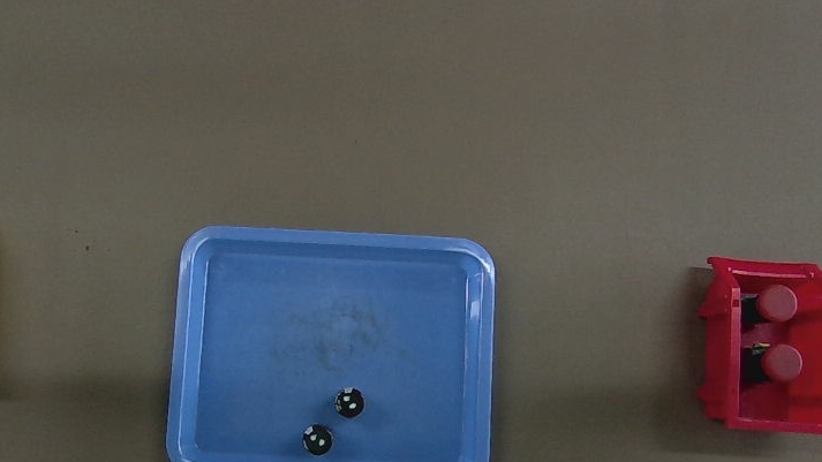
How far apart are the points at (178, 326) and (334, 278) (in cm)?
17.5
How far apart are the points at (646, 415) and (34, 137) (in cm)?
73.5
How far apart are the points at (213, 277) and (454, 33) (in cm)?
38.5
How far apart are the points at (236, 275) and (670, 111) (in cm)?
51.6
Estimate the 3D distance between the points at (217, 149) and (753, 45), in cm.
61.3
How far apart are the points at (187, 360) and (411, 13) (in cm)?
46.1
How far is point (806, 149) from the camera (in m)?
0.879
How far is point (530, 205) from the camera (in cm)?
87.4
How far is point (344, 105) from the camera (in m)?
0.884
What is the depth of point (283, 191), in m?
0.876
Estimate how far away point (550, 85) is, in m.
0.885
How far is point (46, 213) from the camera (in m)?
0.874
